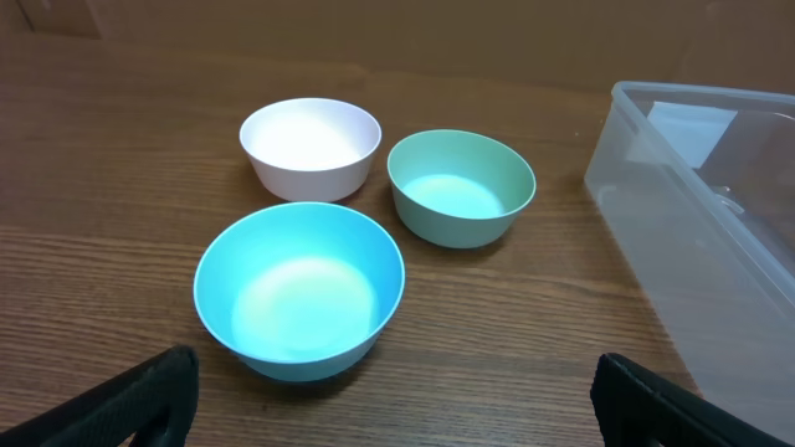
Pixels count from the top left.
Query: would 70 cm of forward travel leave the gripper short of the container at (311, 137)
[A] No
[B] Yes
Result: [A]
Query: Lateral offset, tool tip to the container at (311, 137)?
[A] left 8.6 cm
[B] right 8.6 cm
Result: [A]
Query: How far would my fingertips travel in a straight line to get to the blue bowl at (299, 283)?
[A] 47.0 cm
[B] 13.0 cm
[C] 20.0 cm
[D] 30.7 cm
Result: [C]
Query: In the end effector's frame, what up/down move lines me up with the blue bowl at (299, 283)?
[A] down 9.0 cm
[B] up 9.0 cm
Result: [A]
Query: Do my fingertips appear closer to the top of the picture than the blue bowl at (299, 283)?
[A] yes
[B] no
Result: [B]
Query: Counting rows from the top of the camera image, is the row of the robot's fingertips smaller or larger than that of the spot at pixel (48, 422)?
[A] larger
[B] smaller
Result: [B]
